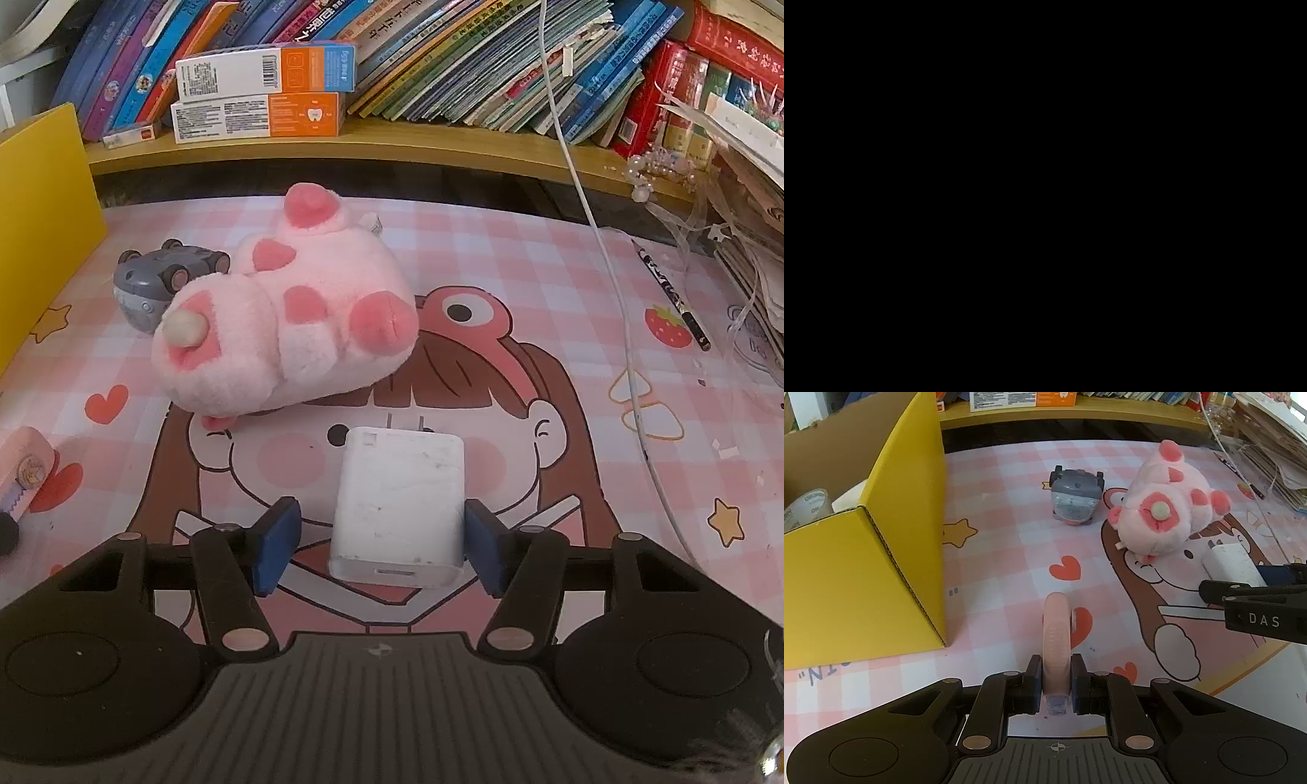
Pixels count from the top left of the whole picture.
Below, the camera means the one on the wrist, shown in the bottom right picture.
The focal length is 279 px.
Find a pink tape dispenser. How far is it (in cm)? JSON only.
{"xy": [1056, 635], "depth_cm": 15.0}
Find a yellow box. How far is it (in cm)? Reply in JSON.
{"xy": [853, 575], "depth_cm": 9.2}
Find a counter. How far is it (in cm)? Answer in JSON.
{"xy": [1003, 545], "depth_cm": 22.2}
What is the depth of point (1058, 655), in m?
0.142
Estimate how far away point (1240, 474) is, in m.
0.356
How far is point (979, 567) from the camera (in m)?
0.208
